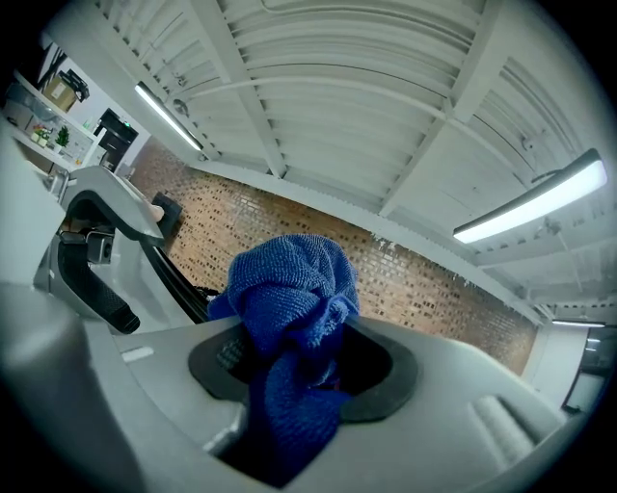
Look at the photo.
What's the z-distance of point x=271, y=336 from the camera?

around 6.9 centimeters

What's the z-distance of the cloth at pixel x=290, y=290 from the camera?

around 7.4 centimeters

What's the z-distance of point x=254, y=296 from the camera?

around 7.5 centimeters

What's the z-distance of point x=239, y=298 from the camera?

around 7.6 centimeters

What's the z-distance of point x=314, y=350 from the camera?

around 6.8 centimeters

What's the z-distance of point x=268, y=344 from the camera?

around 7.0 centimeters

